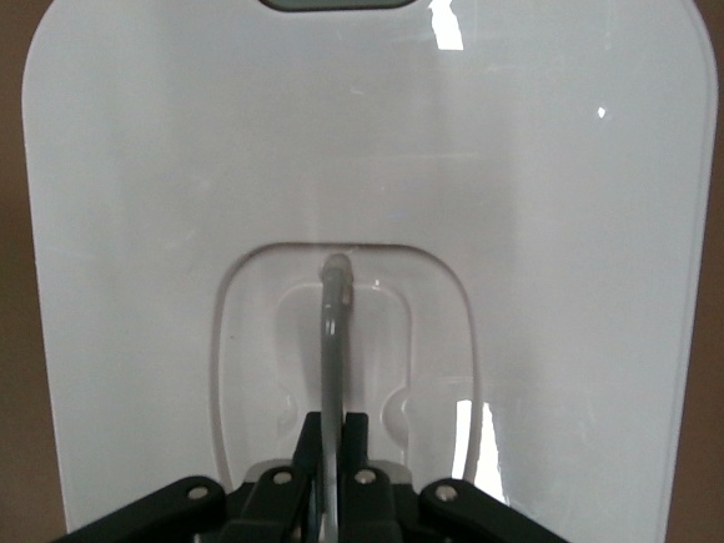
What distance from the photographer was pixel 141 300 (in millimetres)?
175

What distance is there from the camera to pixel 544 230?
0.508ft

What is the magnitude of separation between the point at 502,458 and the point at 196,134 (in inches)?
6.06

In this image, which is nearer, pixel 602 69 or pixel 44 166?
pixel 602 69

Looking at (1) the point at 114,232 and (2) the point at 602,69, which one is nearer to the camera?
(2) the point at 602,69

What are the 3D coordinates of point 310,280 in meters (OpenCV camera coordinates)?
(-0.018, 0.003, 0.169)

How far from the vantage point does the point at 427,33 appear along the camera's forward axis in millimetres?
147

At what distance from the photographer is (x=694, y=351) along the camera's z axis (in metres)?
0.182

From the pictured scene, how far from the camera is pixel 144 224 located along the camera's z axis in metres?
0.170

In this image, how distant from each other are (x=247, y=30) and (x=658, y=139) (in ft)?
0.434

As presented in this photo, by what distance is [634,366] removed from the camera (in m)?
0.158

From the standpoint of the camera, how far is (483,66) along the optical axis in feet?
0.485

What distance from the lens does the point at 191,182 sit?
16.7 centimetres

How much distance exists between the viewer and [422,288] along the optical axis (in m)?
0.165

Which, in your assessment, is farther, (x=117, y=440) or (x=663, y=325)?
(x=117, y=440)

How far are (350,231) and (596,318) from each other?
0.086 metres

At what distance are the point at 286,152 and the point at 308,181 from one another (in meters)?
0.012

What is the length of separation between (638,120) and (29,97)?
197mm

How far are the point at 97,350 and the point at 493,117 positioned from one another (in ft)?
0.528

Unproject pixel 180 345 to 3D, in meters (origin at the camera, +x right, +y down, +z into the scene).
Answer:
(-0.066, 0.027, 0.177)

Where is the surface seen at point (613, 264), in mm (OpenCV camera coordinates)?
(81, -2, 154)
